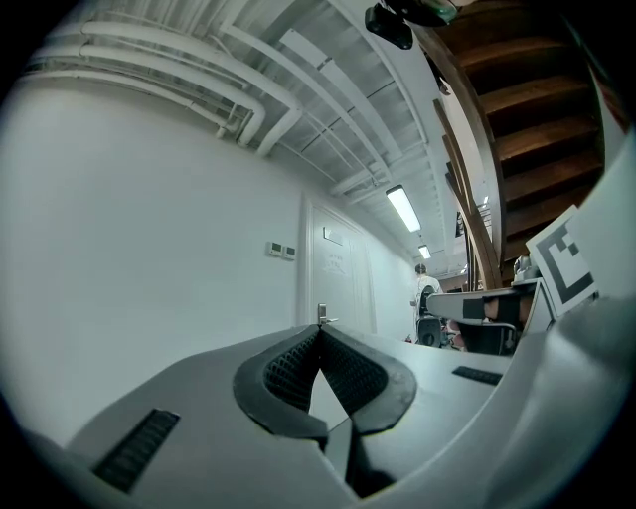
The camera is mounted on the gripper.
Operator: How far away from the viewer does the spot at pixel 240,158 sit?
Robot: Looks like 0.915m.
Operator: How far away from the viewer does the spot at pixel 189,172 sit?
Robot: Looks like 0.637m.
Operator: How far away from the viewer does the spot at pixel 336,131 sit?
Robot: Looks like 1.205m.
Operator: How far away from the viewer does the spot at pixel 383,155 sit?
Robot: Looks like 1.185m.
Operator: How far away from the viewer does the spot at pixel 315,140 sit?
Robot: Looks like 1.294m.
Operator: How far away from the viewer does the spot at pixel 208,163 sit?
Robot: Looks like 0.730m.
